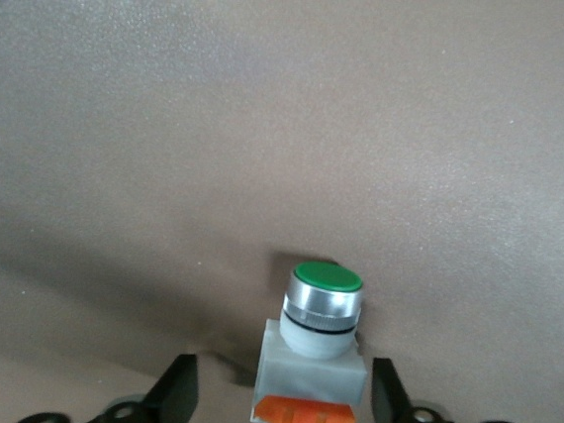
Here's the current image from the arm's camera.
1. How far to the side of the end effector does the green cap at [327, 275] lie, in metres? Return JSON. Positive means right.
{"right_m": 0.017}
